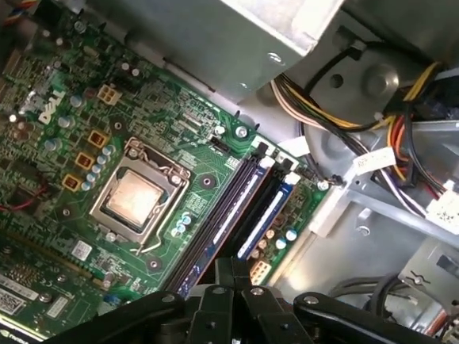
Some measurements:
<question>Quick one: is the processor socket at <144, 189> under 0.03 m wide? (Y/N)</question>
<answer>N.</answer>
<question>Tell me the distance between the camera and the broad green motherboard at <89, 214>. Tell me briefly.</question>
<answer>It's roughly 0.23 m from the lens.</answer>
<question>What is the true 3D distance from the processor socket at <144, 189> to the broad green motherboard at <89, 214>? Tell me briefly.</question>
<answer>I get 0.05 m.</answer>
